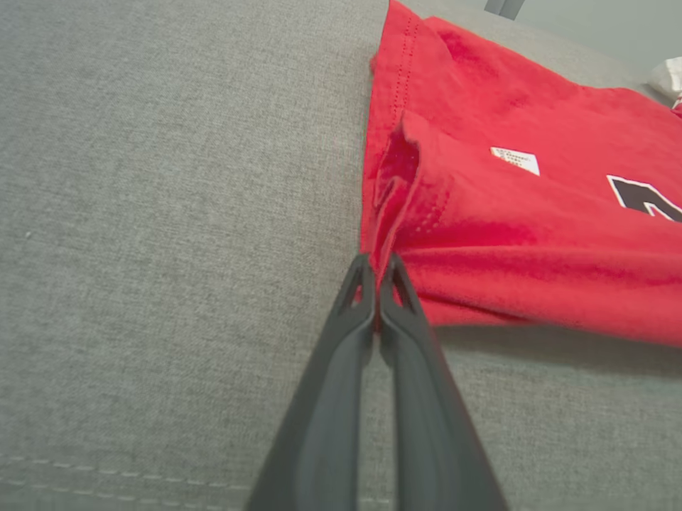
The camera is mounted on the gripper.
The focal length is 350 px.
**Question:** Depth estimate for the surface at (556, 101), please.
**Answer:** It's roughly 217mm from the lens.

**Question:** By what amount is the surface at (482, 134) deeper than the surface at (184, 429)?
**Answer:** It's 79mm farther away.

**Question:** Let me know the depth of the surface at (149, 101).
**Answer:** Roughly 157mm.

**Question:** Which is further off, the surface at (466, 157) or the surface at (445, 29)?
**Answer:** the surface at (445, 29)

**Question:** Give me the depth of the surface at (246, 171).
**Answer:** The surface at (246, 171) sits about 147mm away.

